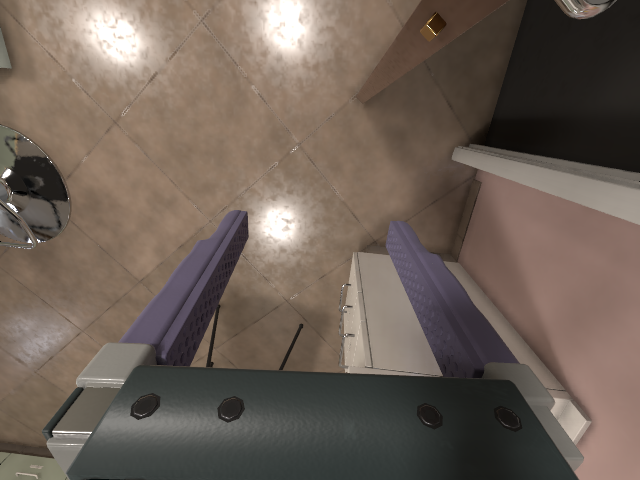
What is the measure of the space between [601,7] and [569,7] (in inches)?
0.76

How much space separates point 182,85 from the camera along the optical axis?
1170 millimetres

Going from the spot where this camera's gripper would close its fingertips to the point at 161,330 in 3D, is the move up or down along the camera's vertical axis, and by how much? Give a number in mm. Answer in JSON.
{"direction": "down", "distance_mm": 32}

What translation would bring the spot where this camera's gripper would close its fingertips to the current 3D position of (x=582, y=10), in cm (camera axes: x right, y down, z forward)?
(18.4, -15.4, 3.3)

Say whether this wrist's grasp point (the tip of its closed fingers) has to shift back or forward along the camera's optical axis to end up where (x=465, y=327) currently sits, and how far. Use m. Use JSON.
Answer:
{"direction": "back", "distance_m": 0.078}

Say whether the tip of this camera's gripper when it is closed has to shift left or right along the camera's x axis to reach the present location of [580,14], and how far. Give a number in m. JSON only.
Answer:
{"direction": "right", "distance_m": 0.185}

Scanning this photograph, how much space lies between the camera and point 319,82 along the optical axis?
113.5 cm

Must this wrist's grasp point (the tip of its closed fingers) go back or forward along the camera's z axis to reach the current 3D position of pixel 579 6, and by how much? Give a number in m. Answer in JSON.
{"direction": "forward", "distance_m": 0.032}

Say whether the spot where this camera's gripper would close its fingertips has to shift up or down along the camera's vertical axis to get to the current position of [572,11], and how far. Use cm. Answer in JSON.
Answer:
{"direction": "up", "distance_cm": 15.5}

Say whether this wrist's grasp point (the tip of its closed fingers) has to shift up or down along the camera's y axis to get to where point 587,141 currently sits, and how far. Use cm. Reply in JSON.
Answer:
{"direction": "up", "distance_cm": 23.2}

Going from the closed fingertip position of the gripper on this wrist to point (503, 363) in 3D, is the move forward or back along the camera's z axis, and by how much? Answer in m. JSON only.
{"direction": "back", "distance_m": 0.090}

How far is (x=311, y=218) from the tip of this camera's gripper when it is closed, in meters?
1.189

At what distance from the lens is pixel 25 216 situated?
1408mm

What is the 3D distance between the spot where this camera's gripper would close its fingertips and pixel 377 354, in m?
0.656

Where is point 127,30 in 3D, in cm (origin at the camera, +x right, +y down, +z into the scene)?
(-74.0, -80.5, 110.8)

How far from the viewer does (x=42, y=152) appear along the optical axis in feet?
4.265

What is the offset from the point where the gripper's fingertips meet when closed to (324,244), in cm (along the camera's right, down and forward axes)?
(2.3, 2.8, 123.1)

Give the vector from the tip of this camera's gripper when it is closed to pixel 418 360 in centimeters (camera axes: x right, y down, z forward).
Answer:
(24.9, 31.1, 56.0)
